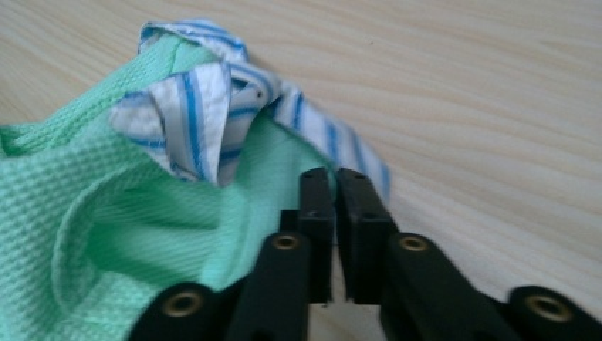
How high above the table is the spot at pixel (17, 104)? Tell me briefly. It's 0.0 cm up.
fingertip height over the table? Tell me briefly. The tips are 1.8 cm up.
